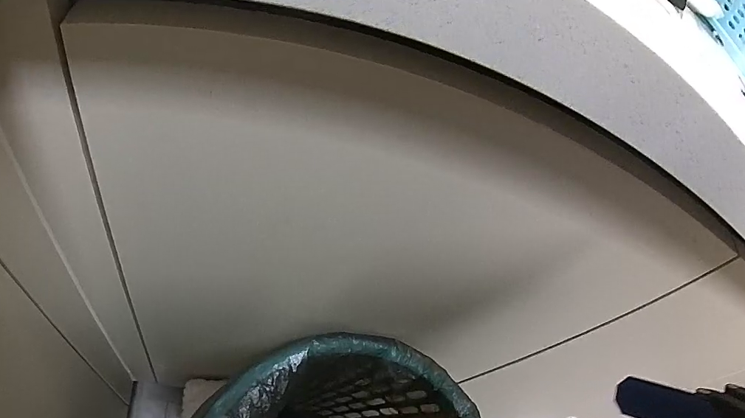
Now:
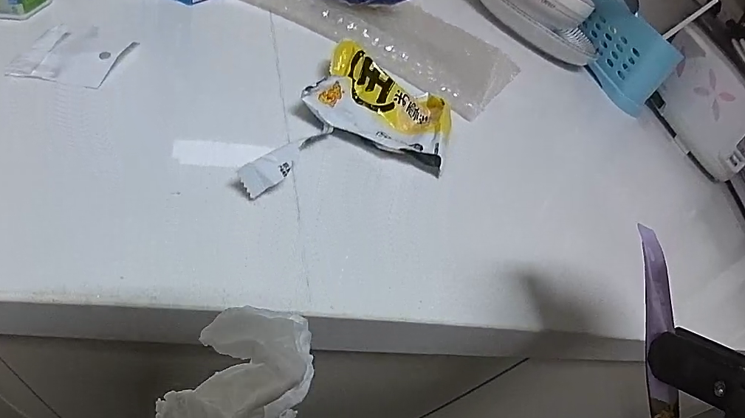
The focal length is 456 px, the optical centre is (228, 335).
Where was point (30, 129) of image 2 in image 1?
out of view
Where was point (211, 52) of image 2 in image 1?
out of view
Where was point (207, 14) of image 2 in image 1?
out of view
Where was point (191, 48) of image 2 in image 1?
out of view
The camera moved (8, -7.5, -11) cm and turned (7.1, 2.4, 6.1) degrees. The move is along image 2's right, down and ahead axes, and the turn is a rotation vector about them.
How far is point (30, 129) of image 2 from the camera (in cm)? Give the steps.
Match in image 1: out of view, so can't triangulate
Depth: about 22.3 cm
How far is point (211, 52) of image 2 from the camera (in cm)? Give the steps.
Match in image 1: out of view, so can't triangulate
Depth: about 26.6 cm
